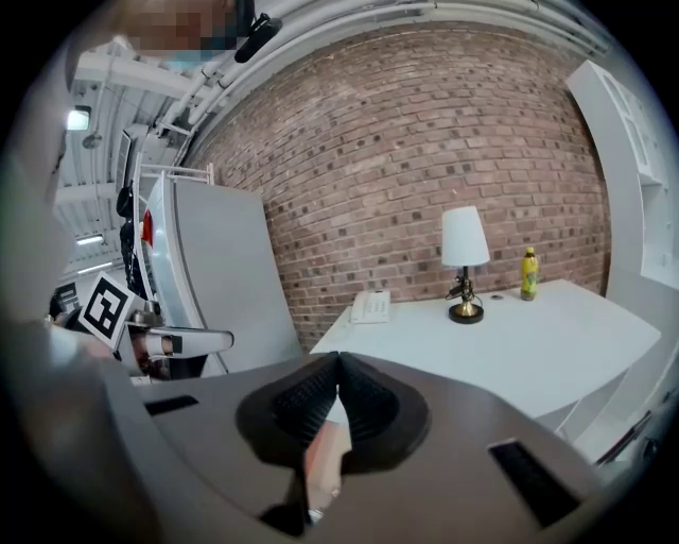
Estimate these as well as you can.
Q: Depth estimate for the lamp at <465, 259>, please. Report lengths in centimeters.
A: 41.7 centimeters
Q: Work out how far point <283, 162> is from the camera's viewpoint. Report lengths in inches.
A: 32.1 inches
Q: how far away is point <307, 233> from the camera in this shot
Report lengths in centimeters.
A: 87.5 centimeters
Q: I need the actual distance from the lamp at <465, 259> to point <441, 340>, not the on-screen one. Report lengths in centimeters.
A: 26.2 centimeters
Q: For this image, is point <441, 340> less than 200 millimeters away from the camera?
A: no
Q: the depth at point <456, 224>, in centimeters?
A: 42.5 centimeters
